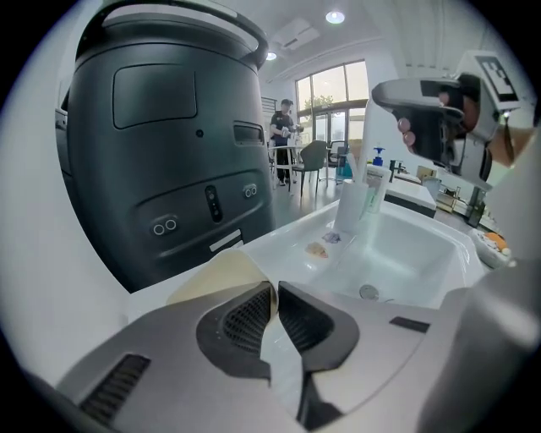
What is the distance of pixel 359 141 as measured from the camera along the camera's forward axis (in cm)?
22.1

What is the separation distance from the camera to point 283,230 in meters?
0.250

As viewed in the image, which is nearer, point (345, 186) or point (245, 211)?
point (345, 186)

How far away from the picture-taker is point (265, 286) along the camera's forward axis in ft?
0.306

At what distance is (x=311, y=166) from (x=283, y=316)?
1870 mm

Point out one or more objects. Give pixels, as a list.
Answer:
- cream sheet (215,271)

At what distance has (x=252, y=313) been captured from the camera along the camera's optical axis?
7.6cm

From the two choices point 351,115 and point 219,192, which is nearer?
point 219,192

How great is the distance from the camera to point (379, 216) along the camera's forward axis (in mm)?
334

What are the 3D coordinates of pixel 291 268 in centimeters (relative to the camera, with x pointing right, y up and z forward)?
(3.2, -8.4, 20.1)

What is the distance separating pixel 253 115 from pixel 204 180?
23.6cm

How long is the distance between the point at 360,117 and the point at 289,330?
544.9 cm

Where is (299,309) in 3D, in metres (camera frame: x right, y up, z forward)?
(0.019, -0.063, 0.075)

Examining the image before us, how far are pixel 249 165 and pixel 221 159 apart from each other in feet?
0.293

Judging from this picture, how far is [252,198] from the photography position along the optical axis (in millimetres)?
376

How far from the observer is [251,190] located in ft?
1.206

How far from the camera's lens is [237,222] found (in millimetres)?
345

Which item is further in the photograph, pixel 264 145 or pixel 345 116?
pixel 345 116
